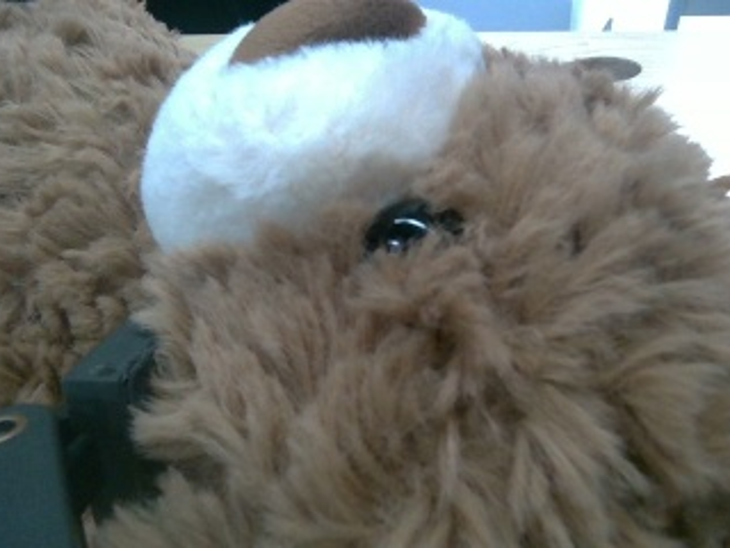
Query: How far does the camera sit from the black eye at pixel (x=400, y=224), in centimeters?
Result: 7.2 cm.
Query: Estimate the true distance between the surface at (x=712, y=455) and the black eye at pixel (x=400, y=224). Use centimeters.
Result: 4.9 cm.
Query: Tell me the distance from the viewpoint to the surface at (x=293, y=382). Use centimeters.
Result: 6.7 cm.
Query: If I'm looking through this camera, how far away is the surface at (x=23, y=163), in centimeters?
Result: 10.6 cm.
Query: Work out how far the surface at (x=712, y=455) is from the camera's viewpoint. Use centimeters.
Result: 5.9 cm.
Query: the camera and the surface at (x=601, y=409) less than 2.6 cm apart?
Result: No.
